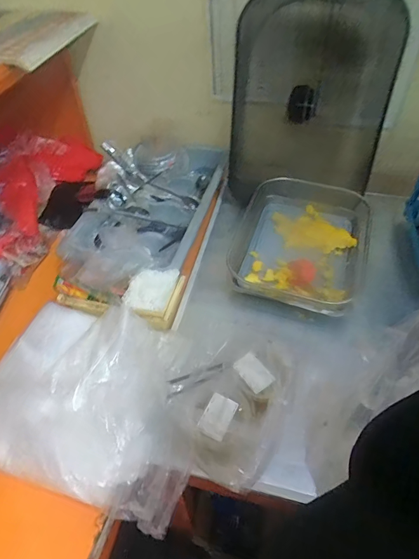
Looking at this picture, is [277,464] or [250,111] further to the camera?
[250,111]

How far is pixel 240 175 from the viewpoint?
108.1 centimetres

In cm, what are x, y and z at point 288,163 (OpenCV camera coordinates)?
(21.4, -31.4, 101.6)

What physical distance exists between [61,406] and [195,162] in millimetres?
750

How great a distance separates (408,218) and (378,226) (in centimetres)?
7.1

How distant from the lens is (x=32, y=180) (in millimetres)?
1053

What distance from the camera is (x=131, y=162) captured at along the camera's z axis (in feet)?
3.385

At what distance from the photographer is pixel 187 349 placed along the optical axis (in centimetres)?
63.0

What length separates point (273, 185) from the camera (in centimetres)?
91.4

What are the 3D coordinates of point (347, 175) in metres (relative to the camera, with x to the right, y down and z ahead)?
(0.374, -0.281, 1.014)

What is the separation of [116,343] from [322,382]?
0.371 meters

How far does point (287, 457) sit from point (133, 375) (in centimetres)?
27.3

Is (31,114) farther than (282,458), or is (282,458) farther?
(31,114)

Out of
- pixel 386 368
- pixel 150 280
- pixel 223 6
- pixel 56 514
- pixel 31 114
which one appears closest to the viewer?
pixel 386 368

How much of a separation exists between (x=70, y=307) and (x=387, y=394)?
1.967ft

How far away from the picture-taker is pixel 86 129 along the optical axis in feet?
3.682

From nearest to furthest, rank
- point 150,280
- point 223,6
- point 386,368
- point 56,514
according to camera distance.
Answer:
point 386,368, point 56,514, point 150,280, point 223,6

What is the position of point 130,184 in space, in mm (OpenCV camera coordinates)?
(-216, -259, 1023)

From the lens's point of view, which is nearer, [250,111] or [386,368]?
[386,368]

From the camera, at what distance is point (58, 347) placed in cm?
75.3

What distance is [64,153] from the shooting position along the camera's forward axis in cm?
116.0

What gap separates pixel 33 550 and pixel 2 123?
3.482ft

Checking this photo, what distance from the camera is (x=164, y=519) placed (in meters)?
0.517
